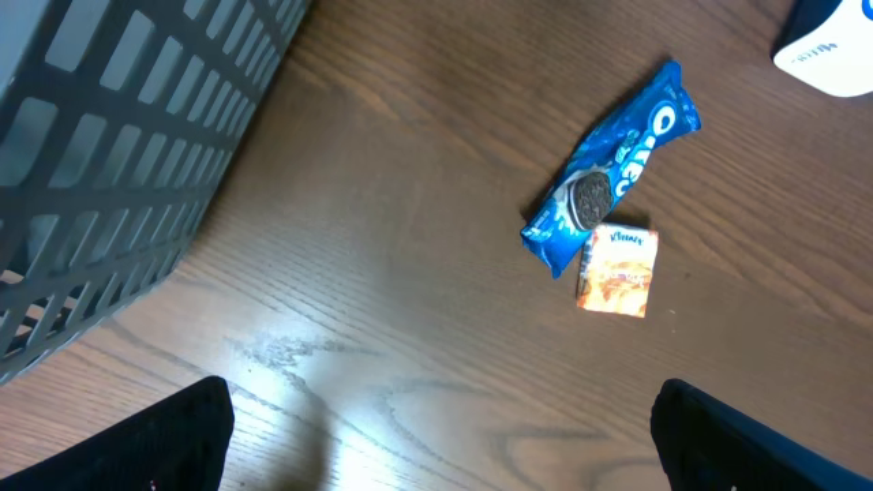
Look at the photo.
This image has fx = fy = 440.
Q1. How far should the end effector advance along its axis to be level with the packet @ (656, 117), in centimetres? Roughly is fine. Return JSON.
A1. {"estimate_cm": 28}

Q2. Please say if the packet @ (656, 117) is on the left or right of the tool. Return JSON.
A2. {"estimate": "right"}

